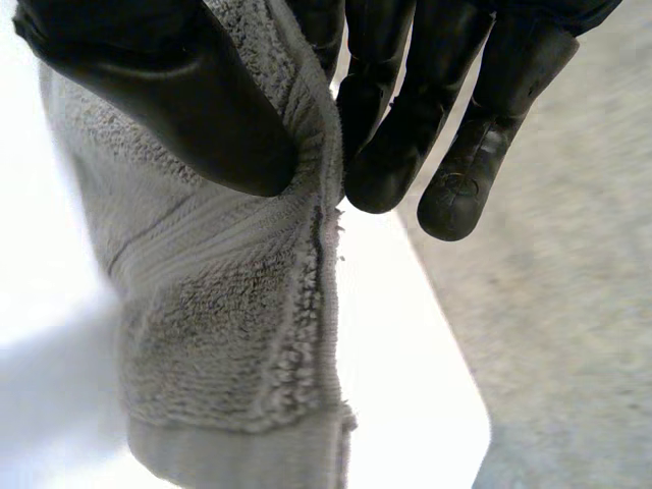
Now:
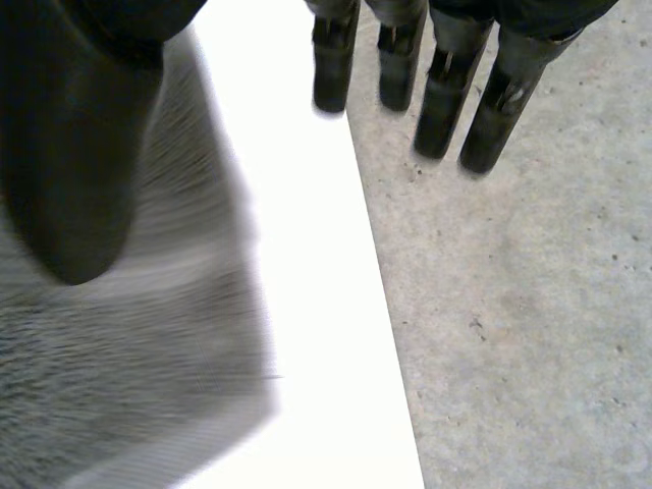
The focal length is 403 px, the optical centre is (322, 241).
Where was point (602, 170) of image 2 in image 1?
[558, 147]
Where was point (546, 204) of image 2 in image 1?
[523, 181]
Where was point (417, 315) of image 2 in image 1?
[449, 282]
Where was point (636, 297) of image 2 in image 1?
[605, 237]
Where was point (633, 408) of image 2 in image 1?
[623, 321]
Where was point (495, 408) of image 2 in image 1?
[522, 340]
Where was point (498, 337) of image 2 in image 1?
[512, 287]
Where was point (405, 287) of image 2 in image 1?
[437, 264]
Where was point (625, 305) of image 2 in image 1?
[598, 244]
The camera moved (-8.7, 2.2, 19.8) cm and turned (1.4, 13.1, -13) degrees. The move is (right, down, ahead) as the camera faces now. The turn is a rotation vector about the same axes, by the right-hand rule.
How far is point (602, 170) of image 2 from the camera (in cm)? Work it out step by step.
Same point in image 1: (558, 147)
Lens distortion: small
With the camera's turn undone = (558, 147) rotated by (-1.4, -13.1, 13) degrees = (459, 206)
Disparity in x = 459 - 602 = -143 px
Pixels from centre = 459 - 322 = 137 px
Depth = (focal length * move right - pixels from centre * move ahead) / disparity = (403 * (-8.7) - 137 * 19.8) / (-143) = (-3506.1 - 2712.6) / (-143) = -6218.7 / (-143) = 43.5 cm
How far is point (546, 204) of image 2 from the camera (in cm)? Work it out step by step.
Same point in image 1: (523, 181)
Lens distortion: small
With the camera's turn undone = (523, 181) rotated by (-1.4, -13.1, 13) degrees = (425, 228)
Disparity in x = 425 - 546 = -121 px
Pixels from centre = 425 - 322 = 103 px
Depth = (focal length * move right - pixels from centre * move ahead) / disparity = (403 * (-8.7) - 103 * 19.8) / (-121) = (-3506.1 - 2039.4) / (-121) = -5545.5 / (-121) = 45.8 cm
